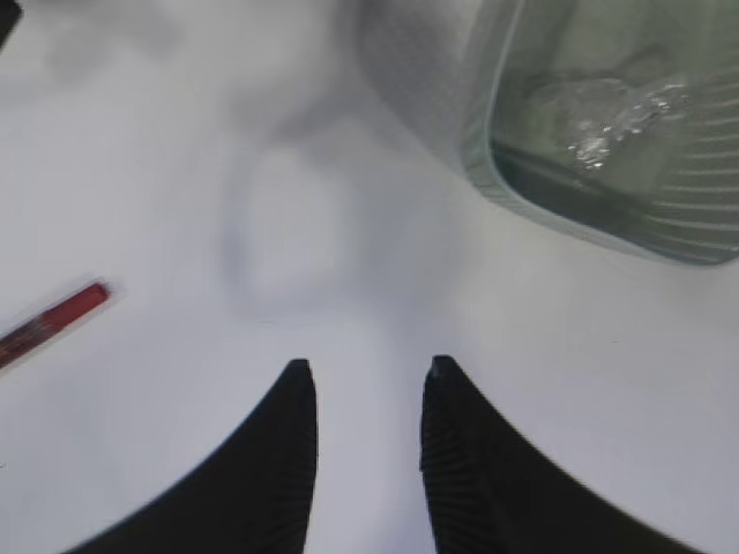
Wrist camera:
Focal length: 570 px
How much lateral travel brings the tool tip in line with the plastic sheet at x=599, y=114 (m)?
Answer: 0.132 m to the right
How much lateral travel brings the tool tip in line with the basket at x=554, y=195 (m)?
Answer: 0.120 m to the right
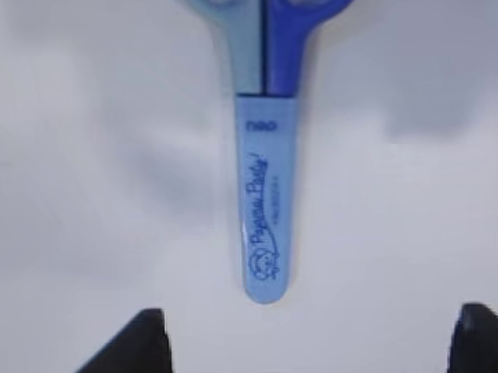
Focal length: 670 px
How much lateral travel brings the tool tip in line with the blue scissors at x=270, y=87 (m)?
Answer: 0.008 m to the left
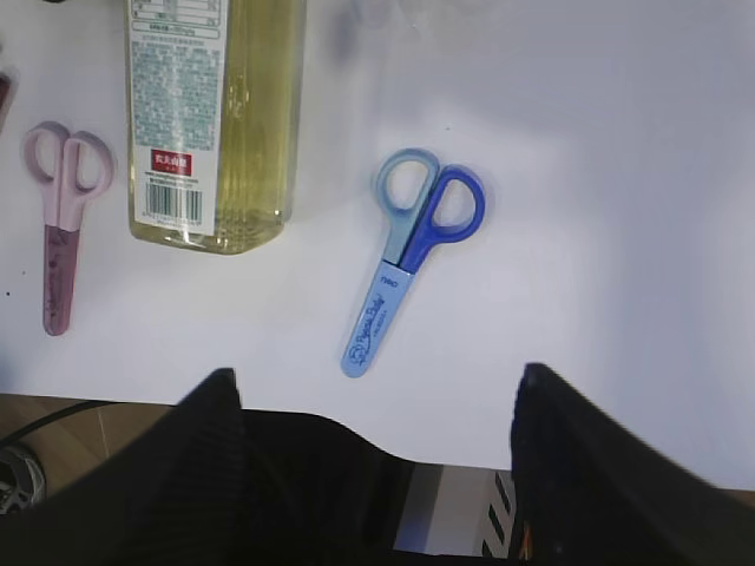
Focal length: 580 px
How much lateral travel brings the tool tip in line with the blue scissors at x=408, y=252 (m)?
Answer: 0.019 m to the right
